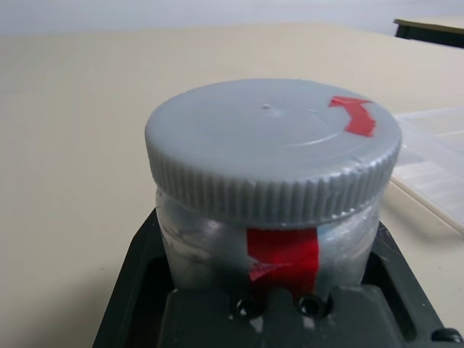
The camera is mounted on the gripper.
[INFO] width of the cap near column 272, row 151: 2 inches.
